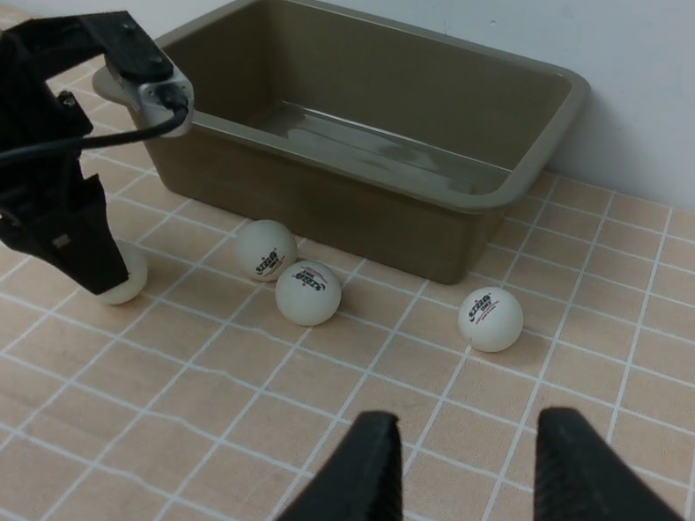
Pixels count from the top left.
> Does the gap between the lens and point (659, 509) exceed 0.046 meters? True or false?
True
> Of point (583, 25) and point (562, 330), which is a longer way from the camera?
Point (583, 25)
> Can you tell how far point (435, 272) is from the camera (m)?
~0.532 meters
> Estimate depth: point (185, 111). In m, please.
~0.432 meters
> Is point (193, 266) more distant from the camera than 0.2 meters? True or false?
True
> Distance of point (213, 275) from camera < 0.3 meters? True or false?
False
